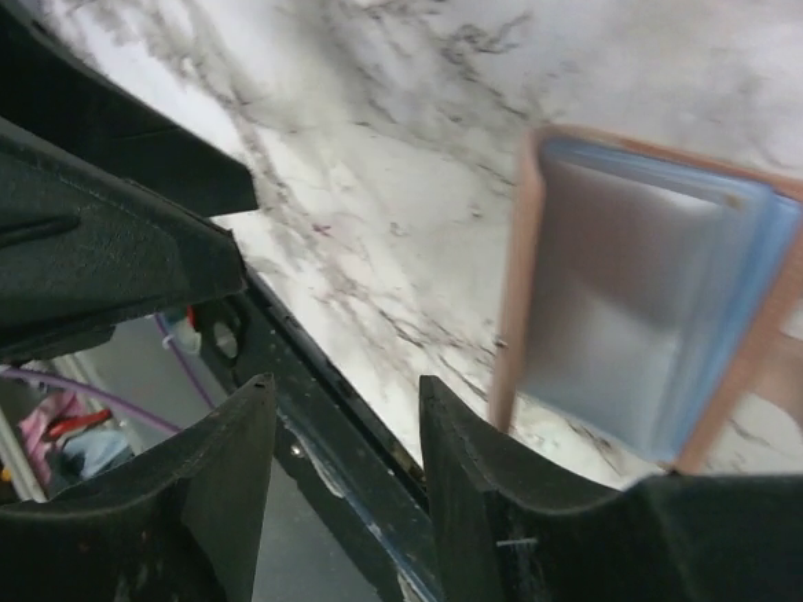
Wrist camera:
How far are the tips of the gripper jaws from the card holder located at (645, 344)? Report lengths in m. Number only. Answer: 0.107
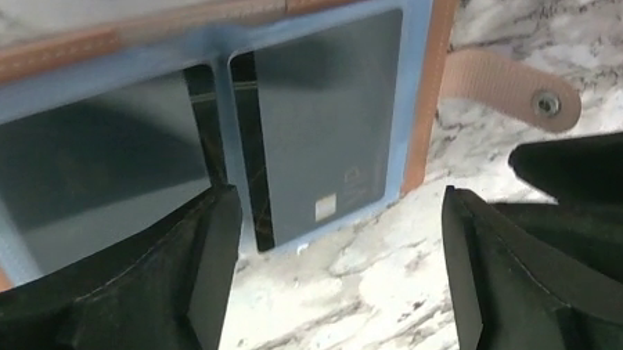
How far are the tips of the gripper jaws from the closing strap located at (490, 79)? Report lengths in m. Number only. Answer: 0.078
